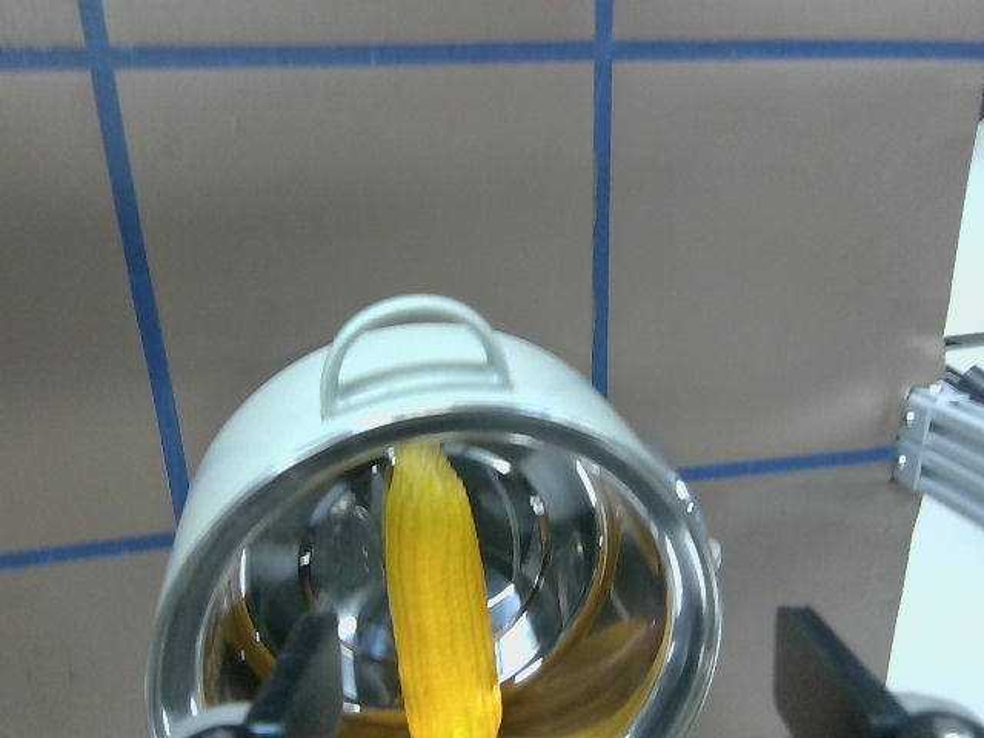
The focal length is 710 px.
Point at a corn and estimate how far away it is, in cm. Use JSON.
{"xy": [435, 580], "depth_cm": 32.4}
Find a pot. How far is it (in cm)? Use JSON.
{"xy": [595, 545], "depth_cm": 36.8}
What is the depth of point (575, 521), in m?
0.37
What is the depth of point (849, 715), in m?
0.11
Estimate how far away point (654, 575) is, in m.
0.33
